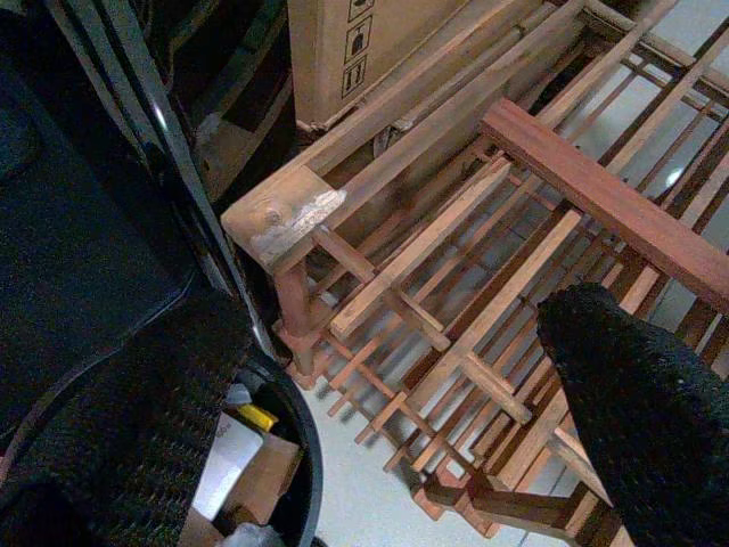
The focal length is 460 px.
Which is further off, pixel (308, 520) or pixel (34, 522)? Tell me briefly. Pixel (308, 520) is further.
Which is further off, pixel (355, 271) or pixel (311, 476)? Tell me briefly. Pixel (311, 476) is further.
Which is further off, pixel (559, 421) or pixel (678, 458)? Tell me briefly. Pixel (559, 421) is further.
